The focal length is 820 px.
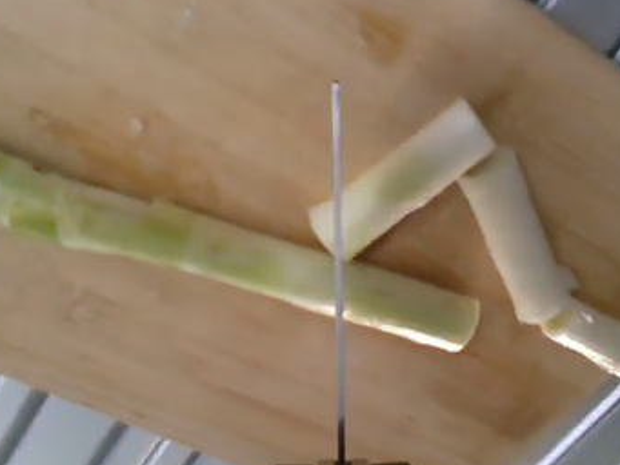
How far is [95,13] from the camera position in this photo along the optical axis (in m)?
0.27

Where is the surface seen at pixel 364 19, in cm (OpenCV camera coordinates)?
(1.8, -7.0, 27.2)

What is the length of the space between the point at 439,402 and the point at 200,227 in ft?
0.47

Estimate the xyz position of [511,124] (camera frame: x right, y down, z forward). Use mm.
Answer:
(73, -39, 294)

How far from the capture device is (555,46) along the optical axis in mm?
281

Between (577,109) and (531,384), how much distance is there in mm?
134

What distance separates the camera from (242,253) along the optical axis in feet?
1.00

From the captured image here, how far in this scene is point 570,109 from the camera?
0.29 m

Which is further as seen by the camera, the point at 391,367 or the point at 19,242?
the point at 391,367

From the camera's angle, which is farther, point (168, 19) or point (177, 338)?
point (177, 338)

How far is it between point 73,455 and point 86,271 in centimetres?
10.9

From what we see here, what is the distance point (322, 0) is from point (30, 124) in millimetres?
107

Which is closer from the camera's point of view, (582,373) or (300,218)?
(300,218)

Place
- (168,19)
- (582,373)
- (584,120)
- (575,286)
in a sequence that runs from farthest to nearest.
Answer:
(582,373)
(575,286)
(584,120)
(168,19)

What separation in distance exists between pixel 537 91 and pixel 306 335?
0.444 ft

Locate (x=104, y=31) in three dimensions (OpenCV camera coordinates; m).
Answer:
(-0.065, -0.064, 0.270)

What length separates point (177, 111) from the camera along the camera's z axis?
286 millimetres

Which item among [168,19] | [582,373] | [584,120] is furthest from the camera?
[582,373]

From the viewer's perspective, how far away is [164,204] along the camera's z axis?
0.30 meters

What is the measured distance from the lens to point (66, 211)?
28.5cm

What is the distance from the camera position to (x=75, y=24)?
0.27 metres

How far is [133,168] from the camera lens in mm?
296

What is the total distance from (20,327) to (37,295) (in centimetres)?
1.8
